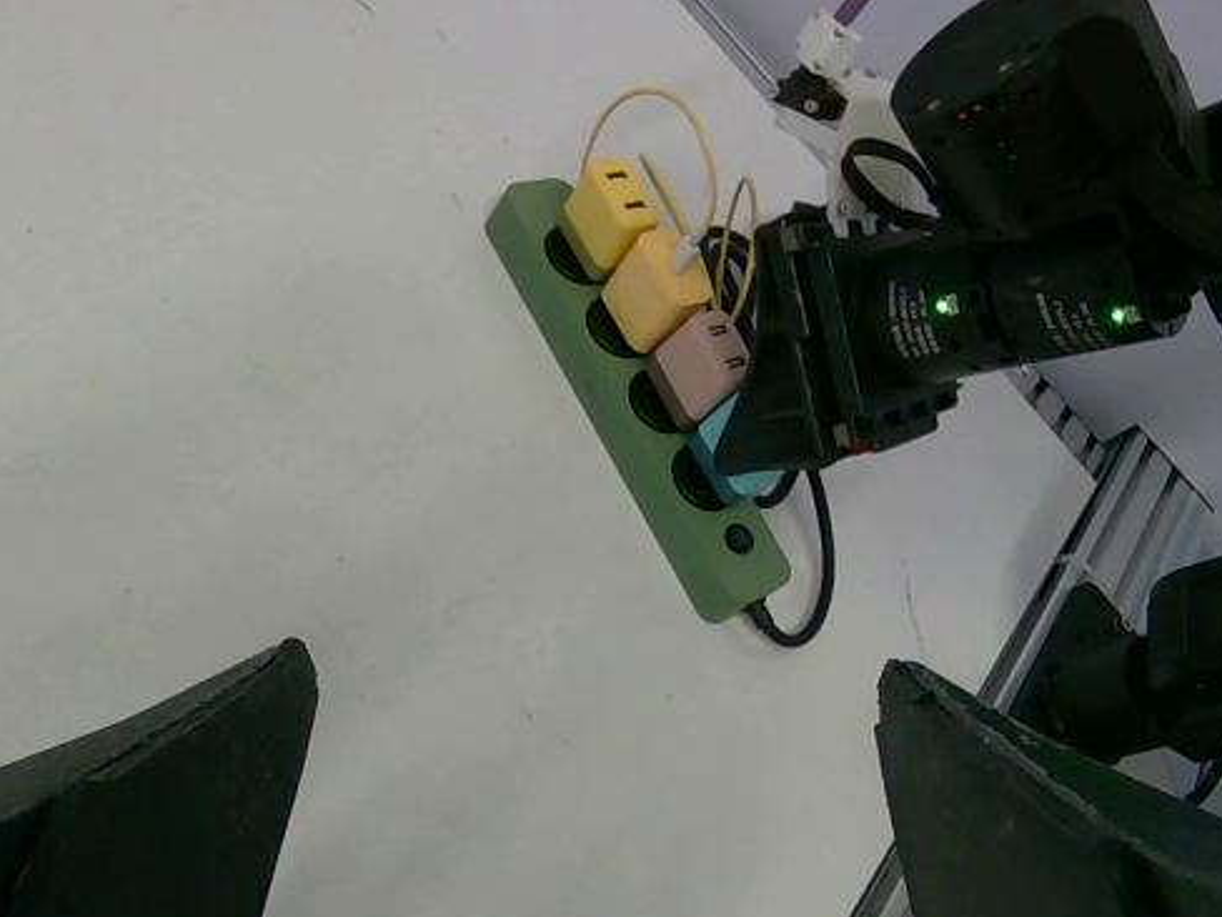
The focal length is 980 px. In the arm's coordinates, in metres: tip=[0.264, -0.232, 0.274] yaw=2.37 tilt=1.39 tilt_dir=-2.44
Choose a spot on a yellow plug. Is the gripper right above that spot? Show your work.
Yellow plug: at (612, 209)
Going straight down, the gripper lands at: (284, 905)
Offset right in the picture ≈ 0.086 m
Offset up in the picture ≈ 0.319 m
Picture right, in the arm's axes = (cos(yaw), sin(yaw)) = (cos(2.37), sin(2.37)) = (-0.717, 0.697)
Picture up, in the arm's axes = (-sin(yaw), cos(yaw)) = (-0.697, -0.717)
Move = offset right · picture right + offset up · picture up = 0.086 · (-0.717, 0.697) + 0.319 · (-0.697, -0.717) = (-0.284, -0.169) m
New position = tip + move = (0.264, -0.232) + (-0.284, -0.169) = (-0.020, -0.401) m
Distance to move = √((-0.284)² + (-0.169)²) = 0.330 m
Lined up (within 0.02 m)? 0.330 ≥ 0.02, so no
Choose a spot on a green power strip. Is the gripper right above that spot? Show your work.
Green power strip: at (722, 552)
Going straight down, the gripper lands at: (284, 905)
Offset right in the picture ≈ 0.176 m
Offset up in the picture ≈ 0.178 m
Picture right, in the arm's axes = (cos(yaw), sin(yaw)) = (cos(2.37), sin(2.37)) = (-0.717, 0.697)
Picture up, in the arm's axes = (-sin(yaw), cos(yaw)) = (-0.697, -0.717)
Move = offset right · picture right + offset up · picture up = 0.176 · (-0.717, 0.697) + 0.178 · (-0.697, -0.717) = (-0.250, -0.005) m
New position = tip + move = (0.264, -0.232) + (-0.250, -0.005) = (0.014, -0.237) m
Distance to move = √((-0.250)² + (-0.005)²) = 0.250 m
Lined up (within 0.02 m)? 0.250 ≥ 0.02, so no
